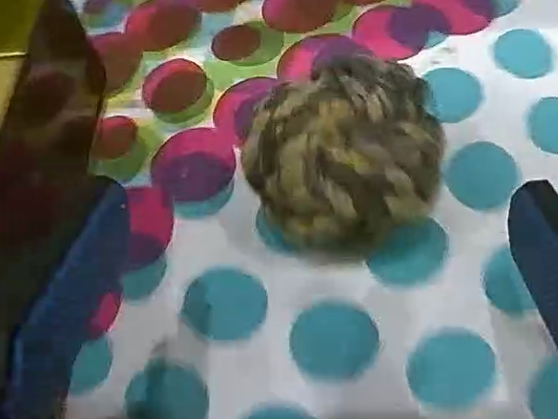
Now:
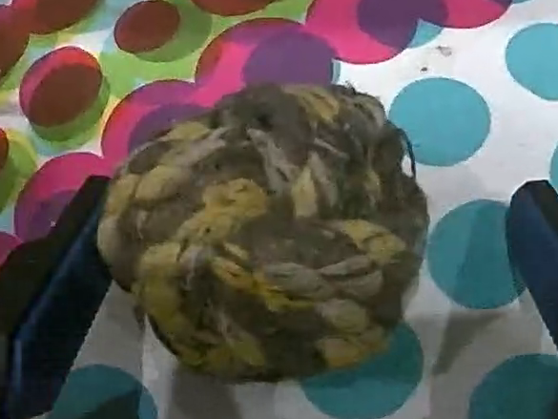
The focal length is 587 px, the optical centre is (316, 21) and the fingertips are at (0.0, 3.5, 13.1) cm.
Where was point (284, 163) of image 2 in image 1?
[361, 90]
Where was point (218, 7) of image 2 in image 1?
[287, 27]
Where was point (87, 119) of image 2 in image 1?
[199, 107]
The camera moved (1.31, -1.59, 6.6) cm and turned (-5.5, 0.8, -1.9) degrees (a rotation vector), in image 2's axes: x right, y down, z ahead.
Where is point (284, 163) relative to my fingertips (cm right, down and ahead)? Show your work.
In image 1: (361, 90)
Lens distortion: small
Without the rotation = (361, 90) rotated by (5.5, -0.8, 1.9) degrees = (351, 35)
Disparity in y = 35 − 163 = -128 px
Pixels from centre = 35 − 21 = 14 px
Depth = (focal length × move down − pixels from centre × move ahead) / disparity = (587 × (-1.59) − 14 × 6.6) / (-128) = (-933.33 − 92.4) / (-128) = -1025.73 / (-128) = 8.0 cm
Right of the camera = (x − centre x) × depth / focal length = (284 − 316) × 8.0 / 587 = -0.4 cm
Down from the camera = (y − centre y) × depth / focal length = (163 − 21) × 8.0 / 587 = 1.9 cm
Offset = (right, down, depth) − fingertips = (-0.4, 1.9, 8.0) − (0.0, 3.5, 13.1) = (-0.4, -1.6, -5.1) cm
Between the fingers? no
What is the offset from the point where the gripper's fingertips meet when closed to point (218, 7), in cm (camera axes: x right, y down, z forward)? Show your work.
In image 1: (287, 27)
Lens distortion: small
Without the rotation = (287, 27) rotated by (5.5, -0.8, 1.9) degrees = (279, -31)
Disparity in x = 279 − 218 = 61 px
Pixels from centre = 279 − 316 = -37 px
Depth = (focal length × move right − pixels from centre × move ahead) / disparity = (587 × 1.31 − (-37) × 6.6) / 61 = (768.97 − (-244.2)) / 61 = 1013.17 / 61 = 16.6 cm
Right of the camera = (x − centre x) × depth / focal length = (218 − 316) × 16.6 / 587 = -2.8 cm
Down from the camera = (y − centre y) × depth / focal length = (7 − 21) × 16.6 / 587 = -0.4 cm
Offset = (right, down, depth) − fingertips = (-2.8, -0.4, 16.6) − (0.0, 3.5, 13.1) = (-2.8, -3.9, 3.5) cm
Between the fingers? no
